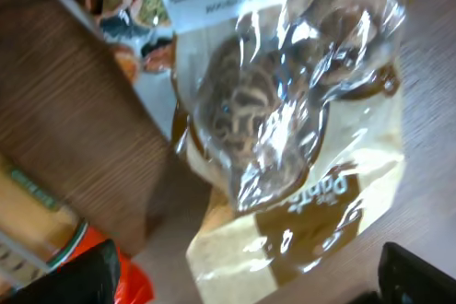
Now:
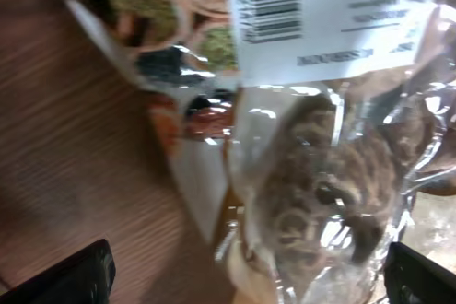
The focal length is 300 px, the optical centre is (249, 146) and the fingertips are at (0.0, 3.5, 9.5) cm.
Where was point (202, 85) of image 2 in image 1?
[148, 35]
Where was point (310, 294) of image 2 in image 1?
[248, 173]
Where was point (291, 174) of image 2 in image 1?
[222, 91]
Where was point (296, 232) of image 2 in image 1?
[225, 128]
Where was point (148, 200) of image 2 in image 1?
[138, 128]
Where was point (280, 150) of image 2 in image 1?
[215, 76]
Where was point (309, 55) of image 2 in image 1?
[212, 4]
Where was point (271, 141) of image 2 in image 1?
[207, 69]
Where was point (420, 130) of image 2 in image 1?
[319, 50]
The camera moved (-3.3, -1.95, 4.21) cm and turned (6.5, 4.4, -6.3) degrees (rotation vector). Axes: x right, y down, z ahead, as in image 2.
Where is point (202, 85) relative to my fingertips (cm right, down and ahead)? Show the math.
Match in image 1: (148, 35)
Lens distortion: small
Corrected for the turn = (148, 35) rotated by (-6.5, -4.4, 6.3) degrees = (137, 58)
Shift in x = 137 - 202 = -65 px
Pixels from centre = 137 - 249 = -112 px
Depth = (focal length × move right - pixels from centre × move ahead) / shift = (300 × (-3.3) - (-112) × 4.21) / (-65) = (-990 - (-471.52)) / (-65) = -518.48 / (-65) = 8.0 cm
Right of the camera = (x - centre x) × depth / focal length = (202 - 249) × 8.0 / 300 = -1.3 cm
Down from the camera = (y - centre y) × depth / focal length = (85 - 146) × 8.0 / 300 = -1.6 cm
Offset = (right, down, depth) - fingertips = (-1.3, -1.6, 8.0) - (0.0, 3.5, 9.5) = (-1.3, -5.1, -1.5) cm
If I closed now, would that point be between the fingertips? no
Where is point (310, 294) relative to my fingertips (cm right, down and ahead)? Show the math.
Match in image 1: (248, 173)
Lens distortion: small
Corrected for the turn = (248, 173) rotated by (-6.5, -4.4, 6.3) degrees = (220, 206)
Shift in x = 220 - 310 = -90 px
Pixels from centre = 220 - 249 = -29 px
Depth = (focal length × move right - pixels from centre × move ahead) / shift = (300 × (-3.3) - (-29) × 4.21) / (-90) = (-990 - (-122.09)) / (-90) = -867.91 / (-90) = 9.6 cm
Right of the camera = (x - centre x) × depth / focal length = (310 - 249) × 9.6 / 300 = 2.0 cm
Down from the camera = (y - centre y) × depth / focal length = (294 - 146) × 9.6 / 300 = 4.7 cm
Offset = (right, down, depth) - fingertips = (2.0, 4.7, 9.6) - (0.0, 3.5, 9.5) = (2.0, 1.2, 0.1) cm
If I closed now, would that point be between the fingertips? maybe
